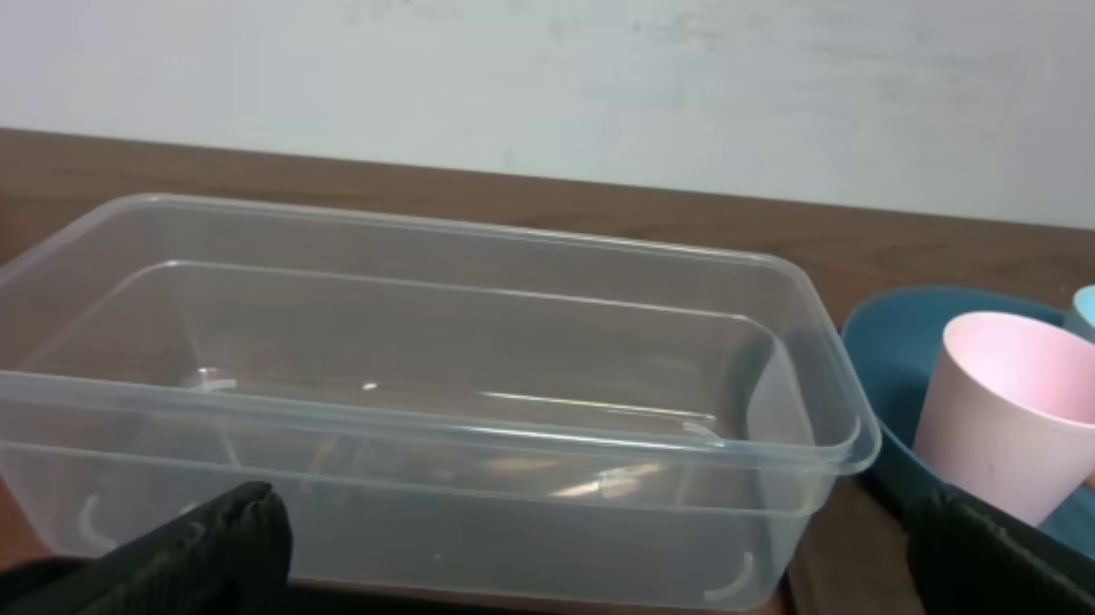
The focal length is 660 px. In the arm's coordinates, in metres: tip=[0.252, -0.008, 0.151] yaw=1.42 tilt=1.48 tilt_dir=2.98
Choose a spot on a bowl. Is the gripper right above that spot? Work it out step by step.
Bowl: at (897, 323)
Spot straight below the gripper: below the picture
Offset right in the picture: about 0.192 m
Offset up in the picture: about 0.258 m
Picture right, in the arm's axes = (cos(yaw), sin(yaw)) = (cos(1.42), sin(1.42)) = (0.150, 0.989)
Picture up, in the arm's axes = (-sin(yaw), cos(yaw)) = (-0.989, 0.150)
Move = offset right * picture right + offset up * picture up = 0.192 * (0.150, 0.989) + 0.258 * (-0.989, 0.150) = (-0.226, 0.229) m
Target = tip + move = (0.252, -0.008) + (-0.226, 0.229) = (0.026, 0.221) m
Length of the move = sqrt((-0.226)^2 + 0.229^2) = 0.322 m
Lined up (within 0.02 m)? 0.322 >= 0.02, so no
